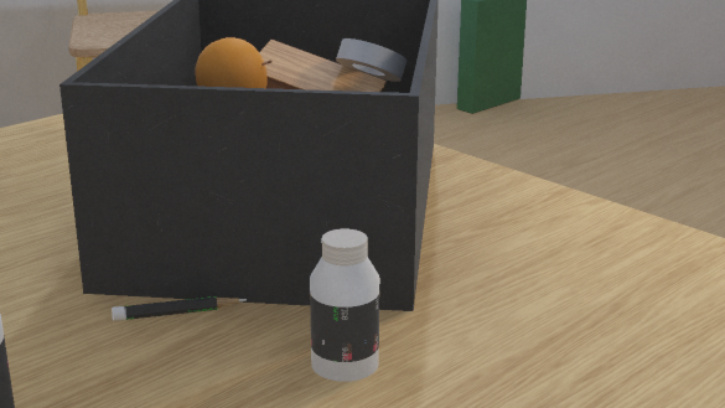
point (531,204) vs the bottle at (345,309), which is further away
point (531,204)
closer one? point (395,15) / point (210,187)
point (210,187)
Need to know the nearer one: point (418,293) or point (215,24).
point (418,293)
Tell me the distance from the camera to point (270,81). [millimeters] Digits only.
958
distance the bottle at (345,309) and point (215,24)
[millimeters] Digits only.
521
Tell me the distance from the camera to point (477,259). [millimeters] Digits only.
871
